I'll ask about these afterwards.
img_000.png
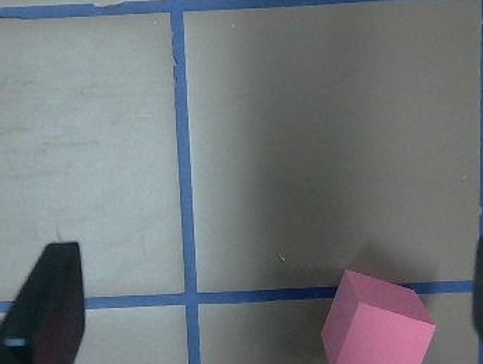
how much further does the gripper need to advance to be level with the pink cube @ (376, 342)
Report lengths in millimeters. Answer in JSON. {"result_mm": 278}
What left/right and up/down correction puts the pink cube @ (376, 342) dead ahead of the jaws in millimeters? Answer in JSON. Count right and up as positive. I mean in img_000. {"right_mm": 87, "up_mm": -201}
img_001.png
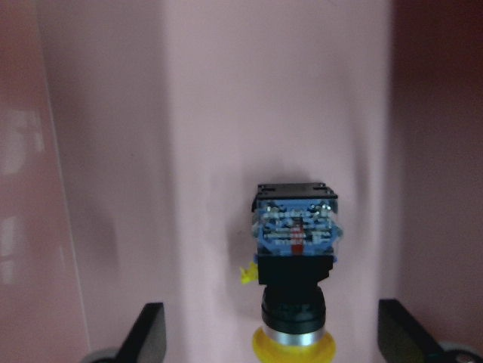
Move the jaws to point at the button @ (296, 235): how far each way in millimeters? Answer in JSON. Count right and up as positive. {"right_mm": 10, "up_mm": 38}
